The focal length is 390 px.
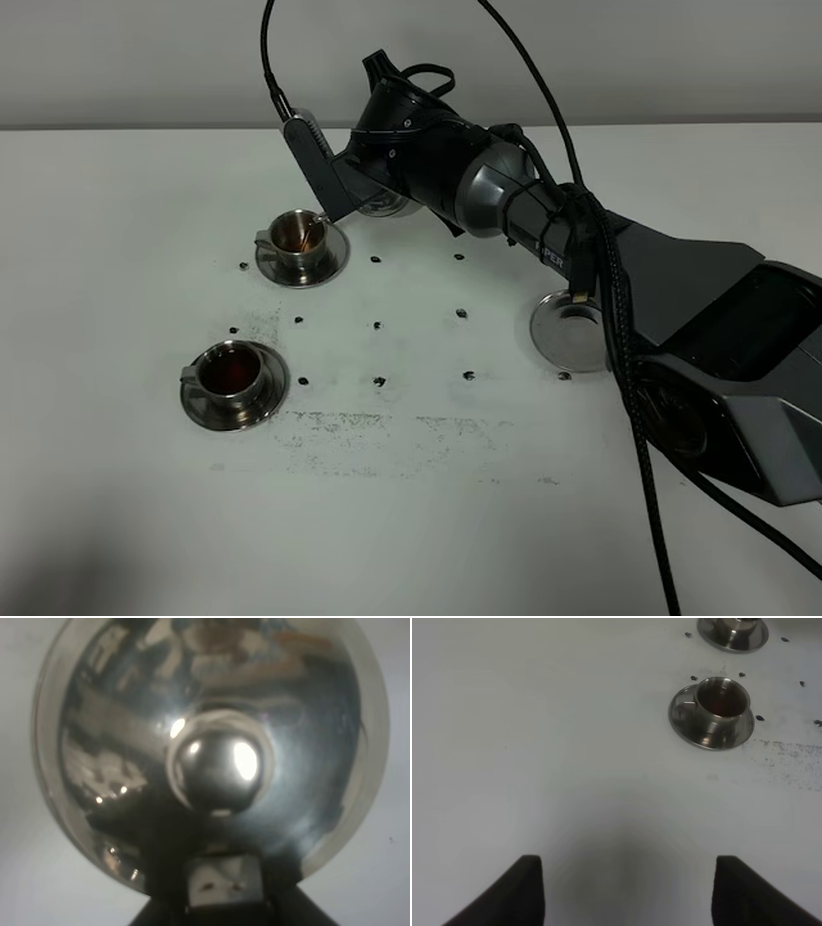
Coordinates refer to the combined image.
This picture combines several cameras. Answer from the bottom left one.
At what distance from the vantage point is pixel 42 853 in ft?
0.771

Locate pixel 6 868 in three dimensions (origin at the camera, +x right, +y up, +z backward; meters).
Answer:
(-0.113, -0.054, -0.223)

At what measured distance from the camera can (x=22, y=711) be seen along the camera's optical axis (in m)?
0.169

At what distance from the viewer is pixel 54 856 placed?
0.243m

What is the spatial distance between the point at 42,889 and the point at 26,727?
12.7 cm

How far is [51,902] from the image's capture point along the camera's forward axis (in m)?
0.264

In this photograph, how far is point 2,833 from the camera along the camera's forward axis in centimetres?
20.4

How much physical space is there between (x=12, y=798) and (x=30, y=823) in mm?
24

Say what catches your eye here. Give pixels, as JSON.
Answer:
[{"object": "stainless steel teapot", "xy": [217, 769]}]

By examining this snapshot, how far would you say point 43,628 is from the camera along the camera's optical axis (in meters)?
0.153

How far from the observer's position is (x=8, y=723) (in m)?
0.168

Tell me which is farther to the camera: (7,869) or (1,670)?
(7,869)

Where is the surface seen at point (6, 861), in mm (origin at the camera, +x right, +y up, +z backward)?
(-111, -49, -220)

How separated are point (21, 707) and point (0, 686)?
0.014m

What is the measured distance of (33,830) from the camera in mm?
218

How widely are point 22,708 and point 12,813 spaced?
0.061 metres
